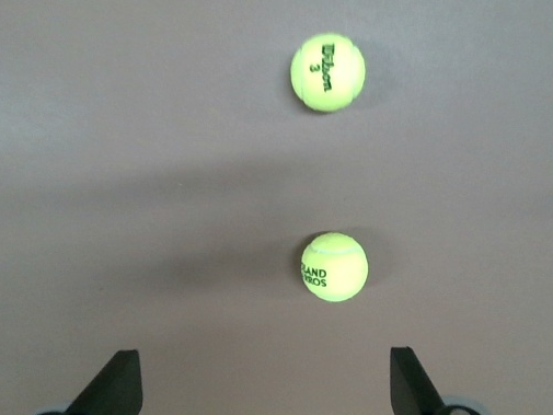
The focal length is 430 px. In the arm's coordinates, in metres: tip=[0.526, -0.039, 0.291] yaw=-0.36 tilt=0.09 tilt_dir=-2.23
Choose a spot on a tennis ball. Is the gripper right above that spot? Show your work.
Tennis ball: pixel (329, 64)
Spot straight below the gripper: (287, 205)
Error right in the image ≈ 0.038 m
Error up in the image ≈ 0.136 m
Image right, in the arm's axes = (cos(yaw), sin(yaw)) = (cos(-0.36), sin(-0.36)) = (0.936, -0.352)
Image up, in the arm's axes = (-sin(yaw), cos(yaw)) = (0.352, 0.936)
Move = error right × image right + error up × image up = 0.038 × (0.936, -0.352) + 0.136 × (0.352, 0.936) = (0.083, 0.114) m
Goal = tip + move = (0.526, -0.039) + (0.083, 0.114) = (0.609, 0.075) m
Distance to move = √(0.083² + 0.114²) = 0.141 m
Lined up (within 0.02 m)? 0.141 ≥ 0.02, so no
